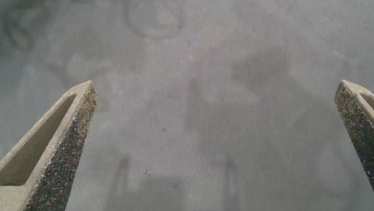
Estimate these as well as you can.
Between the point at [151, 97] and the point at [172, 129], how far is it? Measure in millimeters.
It comes to 41 millimeters.
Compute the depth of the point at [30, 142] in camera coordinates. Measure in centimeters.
It's roughly 9.1 centimeters from the lens.
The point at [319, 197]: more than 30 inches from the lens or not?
No
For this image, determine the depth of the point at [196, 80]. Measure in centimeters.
The depth is 33.3 centimeters.
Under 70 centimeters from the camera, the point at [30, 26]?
Yes
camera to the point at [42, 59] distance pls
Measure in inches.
12.9 inches, roughly.
